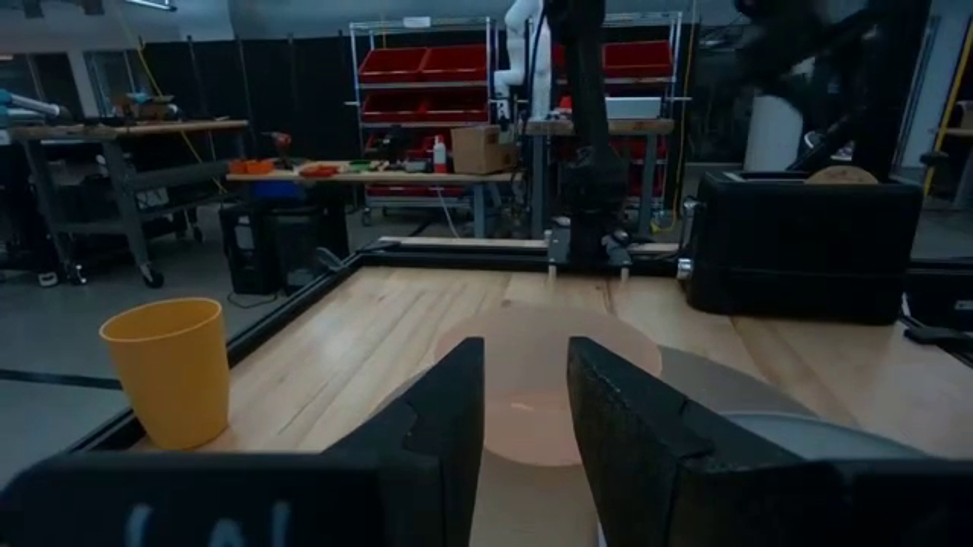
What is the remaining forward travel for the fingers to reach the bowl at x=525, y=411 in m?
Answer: 0.245 m
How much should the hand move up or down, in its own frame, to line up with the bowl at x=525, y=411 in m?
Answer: 0.184 m down
